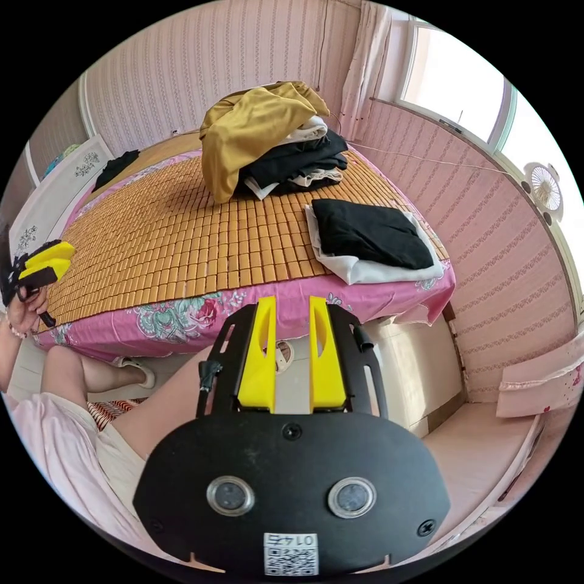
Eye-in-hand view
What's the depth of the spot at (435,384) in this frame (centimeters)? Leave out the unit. 71.9
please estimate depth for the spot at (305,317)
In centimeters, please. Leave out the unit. 34.5
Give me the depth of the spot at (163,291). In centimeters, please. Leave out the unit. 30.8
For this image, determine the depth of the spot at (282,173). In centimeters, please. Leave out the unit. 36.4
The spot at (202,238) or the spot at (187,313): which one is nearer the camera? spot at (187,313)
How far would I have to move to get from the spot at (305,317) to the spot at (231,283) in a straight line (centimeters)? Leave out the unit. 16.4
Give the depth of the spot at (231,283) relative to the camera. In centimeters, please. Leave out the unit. 32.2
